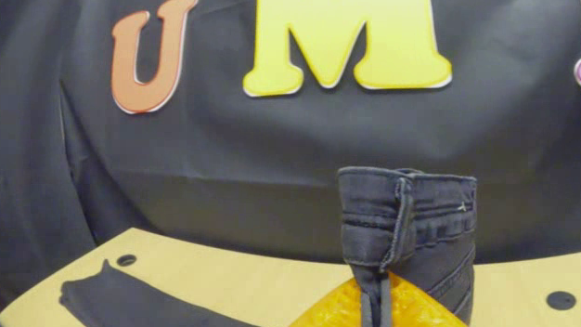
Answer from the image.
A straight line from the worktop @ column 224, row 286 to point column 152, row 95 would be 44.7 centimetres long.
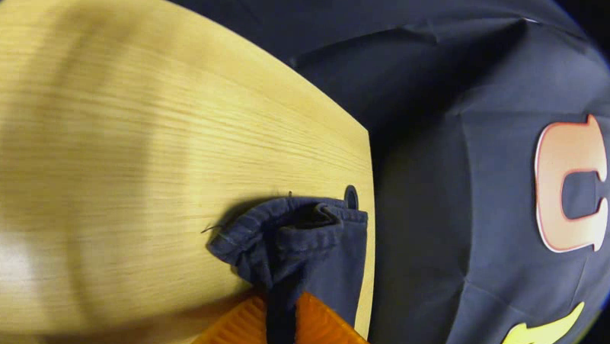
A straight line from the black booth wall @ column 470, row 143 to point column 347, row 57 would be 33.8 centimetres long.
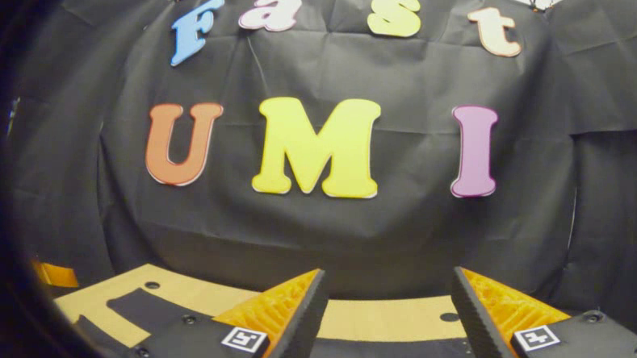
A straight line from point column 182, row 262 to point column 408, row 84 would be 92.0 centimetres long.
